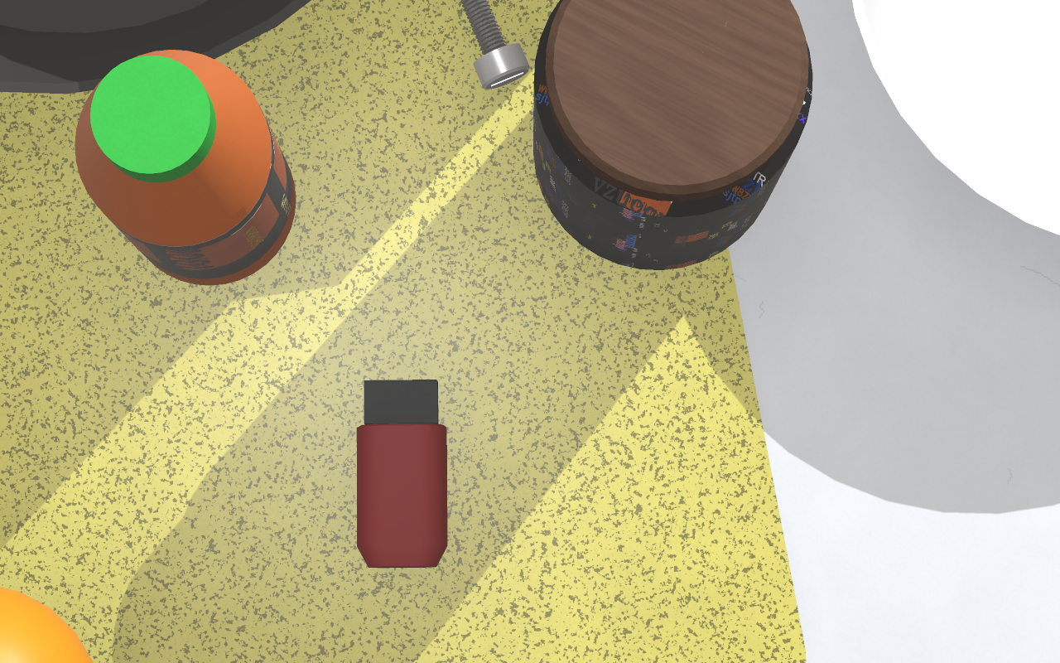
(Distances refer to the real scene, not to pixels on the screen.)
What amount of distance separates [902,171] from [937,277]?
0.033 meters

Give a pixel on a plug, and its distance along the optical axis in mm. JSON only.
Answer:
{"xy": [402, 476], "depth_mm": 785}

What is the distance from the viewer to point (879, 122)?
0.814 m

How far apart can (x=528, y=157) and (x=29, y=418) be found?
6.54 inches

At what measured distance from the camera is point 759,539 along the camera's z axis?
79.9cm

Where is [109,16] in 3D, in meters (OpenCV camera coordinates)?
(-0.125, -0.094, 0.813)

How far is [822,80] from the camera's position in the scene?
816 millimetres

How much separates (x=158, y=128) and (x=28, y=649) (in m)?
0.153

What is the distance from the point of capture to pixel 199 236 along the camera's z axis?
28.40 inches

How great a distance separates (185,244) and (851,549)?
0.711ft

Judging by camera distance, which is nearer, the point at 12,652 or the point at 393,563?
the point at 12,652

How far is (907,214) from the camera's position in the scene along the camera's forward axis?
0.811m

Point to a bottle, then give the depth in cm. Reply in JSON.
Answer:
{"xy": [186, 166], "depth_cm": 68.6}

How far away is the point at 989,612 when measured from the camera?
31.37 inches

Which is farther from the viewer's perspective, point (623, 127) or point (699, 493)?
point (699, 493)

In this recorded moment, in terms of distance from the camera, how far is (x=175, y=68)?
683 mm

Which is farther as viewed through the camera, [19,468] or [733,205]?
[19,468]

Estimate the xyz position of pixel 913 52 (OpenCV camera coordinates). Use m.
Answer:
(0.111, -0.080, 0.789)

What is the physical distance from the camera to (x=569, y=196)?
2.437 ft
